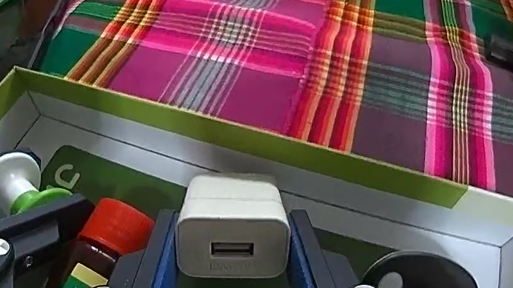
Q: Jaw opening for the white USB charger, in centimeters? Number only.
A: 3.2
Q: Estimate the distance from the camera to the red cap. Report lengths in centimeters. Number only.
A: 12.4
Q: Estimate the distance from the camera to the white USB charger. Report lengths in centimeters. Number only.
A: 10.7
